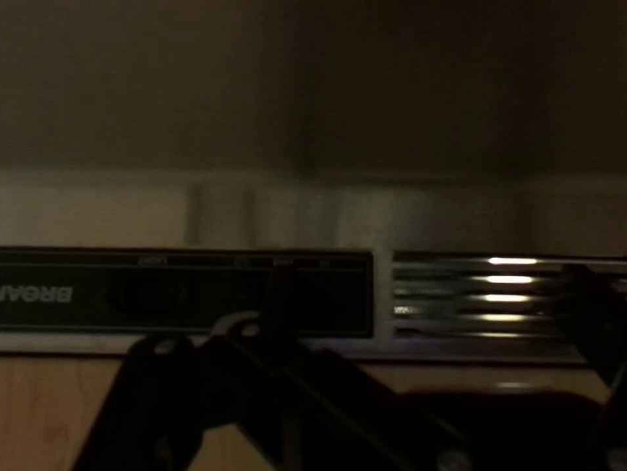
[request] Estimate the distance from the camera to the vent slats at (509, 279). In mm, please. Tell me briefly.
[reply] Roughly 164 millimeters.
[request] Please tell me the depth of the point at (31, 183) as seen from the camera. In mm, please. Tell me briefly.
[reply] 186 millimeters or so.
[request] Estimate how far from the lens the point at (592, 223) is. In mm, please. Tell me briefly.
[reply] Estimated at 167 millimeters.
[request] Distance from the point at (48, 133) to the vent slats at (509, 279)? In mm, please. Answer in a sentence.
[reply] They're about 168 millimeters apart.
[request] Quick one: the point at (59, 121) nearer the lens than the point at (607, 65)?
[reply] no
